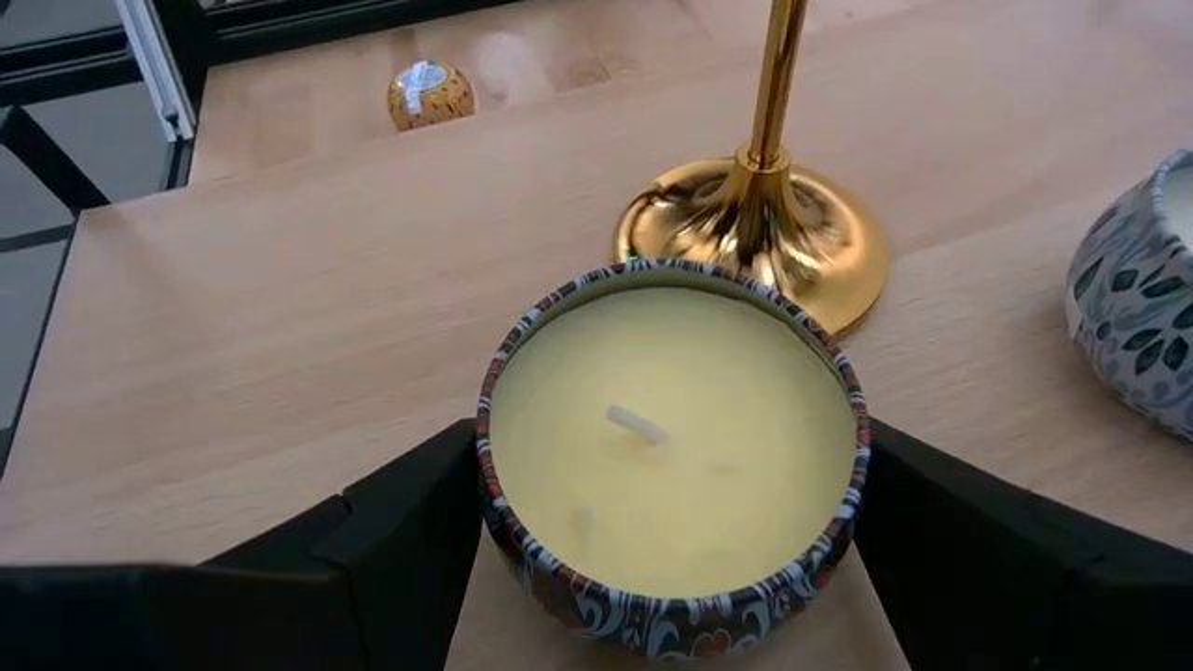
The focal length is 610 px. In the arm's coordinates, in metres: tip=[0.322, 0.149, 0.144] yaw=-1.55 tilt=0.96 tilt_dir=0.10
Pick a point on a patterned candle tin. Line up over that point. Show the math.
Patterned candle tin: at (671, 448)
Going straight down, the gripper lands at: (657, 441)
Offset right in the picture: about 0.002 m
Offset up in the picture: about -0.006 m
Picture right, in the arm's axes = (cos(yaw), sin(yaw)) = (cos(-1.55), sin(-1.55)) = (0.021, -1.000)
Picture up, in the arm's axes = (-sin(yaw), cos(yaw)) = (1.000, 0.021)
Move = offset right * picture right + offset up * picture up = 0.002 * (0.021, -1.000) + (-0.006) * (1.000, 0.021) = (-0.006, -0.002) m
New position = tip + move = (0.322, 0.149) + (-0.006, -0.002) = (0.316, 0.147) m
Length of the move = sqrt((-0.006)^2 + (-0.002)^2) = 0.006 m
Lined up to begin with (within 0.02 m)? 0.006 < 0.02, so yes
